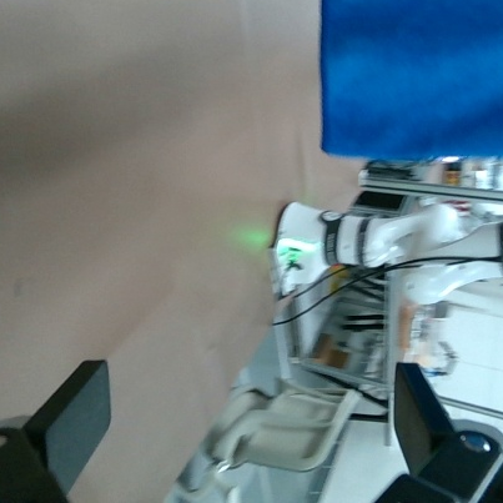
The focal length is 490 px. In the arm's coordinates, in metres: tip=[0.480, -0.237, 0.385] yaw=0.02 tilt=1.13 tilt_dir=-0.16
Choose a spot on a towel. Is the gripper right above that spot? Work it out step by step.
Towel: pixel (447, 36)
Where the gripper would land: left of the picture
Gap right in the picture ~ 0.213 m
Gap up in the picture ~ 0.129 m
Picture right, in the arm's axes = (cos(yaw), sin(yaw)) = (cos(0.02), sin(0.02)) = (1.000, 0.020)
Picture up, in the arm's axes = (-sin(yaw), cos(yaw)) = (-0.020, 1.000)
Move = gap right * picture right + gap up * picture up = 0.213 * (1.000, 0.020) + 0.129 * (-0.020, 1.000) = (0.210, 0.133) m
New position = tip + move = (0.480, -0.237) + (0.210, 0.133) = (0.690, -0.104) m
Distance to move = sqrt(0.210**2 + 0.133**2) = 0.249 m
Lined up (within 0.02 m)? 0.249 >= 0.02, so no
